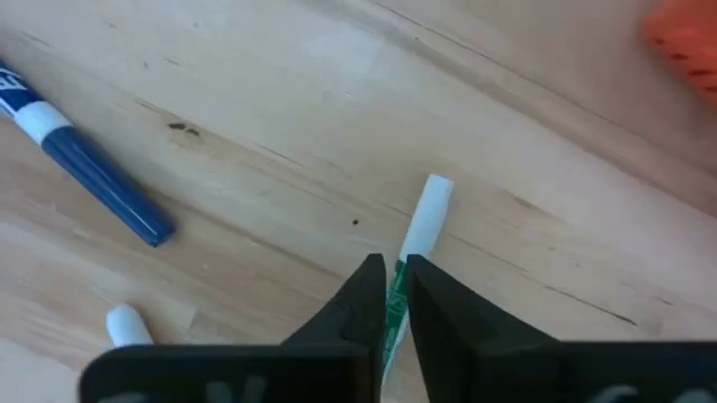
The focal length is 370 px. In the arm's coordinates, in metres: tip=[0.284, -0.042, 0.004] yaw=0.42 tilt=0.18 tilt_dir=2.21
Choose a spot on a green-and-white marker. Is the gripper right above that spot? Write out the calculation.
Green-and-white marker: at (431, 208)
Going straight down, the gripper lands at: (391, 248)
Gap right in the image ≈ 0.012 m
Gap up in the image ≈ 0.014 m
Image right, in the arm's axes = (cos(yaw), sin(yaw)) = (cos(0.42), sin(0.42)) = (0.913, 0.408)
Image up, in the arm's axes = (-sin(yaw), cos(yaw)) = (-0.408, 0.913)
Move = gap right × image right + gap up × image up = 0.012 × (0.913, 0.408) + 0.014 × (-0.408, 0.913) = (0.005, 0.018) m
Target = tip + move = (0.284, -0.042) + (0.005, 0.018) = (0.289, -0.024) m
Distance to move = √(0.005² + 0.018²) = 0.019 m
Lined up (within 0.02 m)? 0.019 < 0.02, so yes
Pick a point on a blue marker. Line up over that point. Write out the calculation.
Blue marker: at (73, 150)
Going straight down, the gripper lands at: (391, 248)
Gap right in the image ≈ -0.102 m
Gap up in the image ≈ 0.034 m
Image right, in the arm's axes = (cos(yaw), sin(yaw)) = (cos(0.42), sin(0.42)) = (0.913, 0.408)
Image up, in the arm's axes = (-sin(yaw), cos(yaw)) = (-0.408, 0.913)
Move = gap right × image right + gap up × image up = -0.102 × (0.913, 0.408) + 0.034 × (-0.408, 0.913) = (-0.107, -0.011) m
Target = tip + move = (0.284, -0.042) + (-0.107, -0.011) = (0.177, -0.053) m
Distance to move = √((-0.107)² + (-0.011)²) = 0.108 m
Lined up before the move (within 0.02 m)? 0.108 ≥ 0.02, so no
